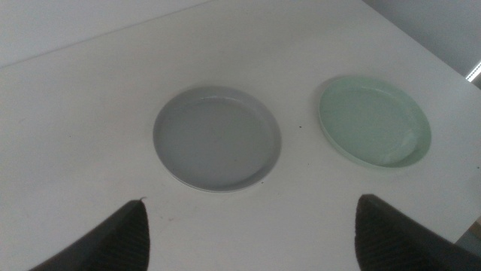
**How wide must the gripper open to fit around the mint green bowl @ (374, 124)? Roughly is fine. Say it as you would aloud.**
eighteen centimetres

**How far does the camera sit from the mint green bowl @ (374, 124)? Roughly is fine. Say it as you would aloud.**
fifty-six centimetres

